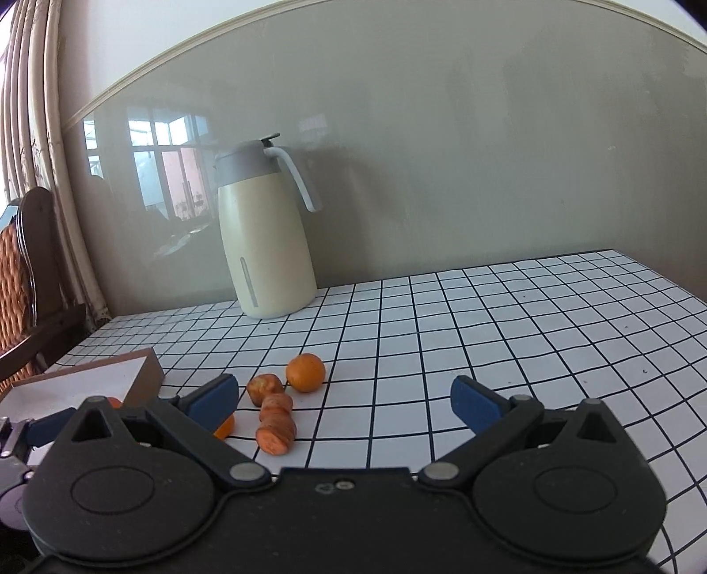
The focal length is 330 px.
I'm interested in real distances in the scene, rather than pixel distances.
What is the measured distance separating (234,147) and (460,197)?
373 millimetres

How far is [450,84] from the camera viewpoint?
0.451 meters

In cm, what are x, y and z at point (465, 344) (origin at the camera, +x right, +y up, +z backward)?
(12.7, -4.7, -33.4)

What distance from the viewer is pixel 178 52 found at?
470mm

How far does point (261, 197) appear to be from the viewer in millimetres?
444

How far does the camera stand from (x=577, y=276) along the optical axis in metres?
0.416

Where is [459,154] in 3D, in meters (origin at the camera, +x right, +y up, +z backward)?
(0.191, 0.246, -0.497)

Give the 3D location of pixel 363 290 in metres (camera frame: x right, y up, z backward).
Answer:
(0.028, 0.015, -0.533)

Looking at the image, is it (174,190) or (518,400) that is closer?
(518,400)

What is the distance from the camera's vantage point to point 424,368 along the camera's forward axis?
313 mm

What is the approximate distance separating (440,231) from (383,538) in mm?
554

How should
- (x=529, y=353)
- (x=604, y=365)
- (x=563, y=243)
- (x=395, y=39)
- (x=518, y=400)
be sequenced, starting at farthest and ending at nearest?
1. (x=563, y=243)
2. (x=395, y=39)
3. (x=529, y=353)
4. (x=604, y=365)
5. (x=518, y=400)

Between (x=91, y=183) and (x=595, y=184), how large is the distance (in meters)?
1.115

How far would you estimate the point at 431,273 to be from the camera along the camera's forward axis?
1.794 feet

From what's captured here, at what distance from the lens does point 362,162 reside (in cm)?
52.5

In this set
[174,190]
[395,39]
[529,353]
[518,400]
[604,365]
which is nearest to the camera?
[518,400]

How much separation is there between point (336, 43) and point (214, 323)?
53.4cm

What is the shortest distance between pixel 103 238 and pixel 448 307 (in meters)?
0.791

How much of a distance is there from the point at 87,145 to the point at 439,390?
0.909 m

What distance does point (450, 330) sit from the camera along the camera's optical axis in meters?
0.367

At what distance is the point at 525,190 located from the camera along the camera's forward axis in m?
0.498

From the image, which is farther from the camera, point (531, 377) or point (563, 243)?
point (563, 243)

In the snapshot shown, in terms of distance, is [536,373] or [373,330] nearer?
[536,373]
